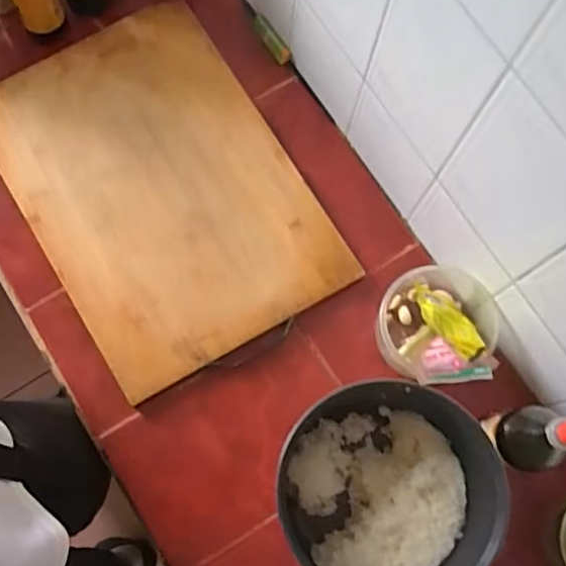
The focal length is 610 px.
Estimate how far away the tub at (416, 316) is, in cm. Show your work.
Endpoints: (375, 325), (500, 325)
Actual size ≈ 15.0 cm
Size in pixels = 500 − 375 = 125 px
Distance = focal length × actual size / size in pixels = 610 × 15.0 / 125 = 73.2 cm
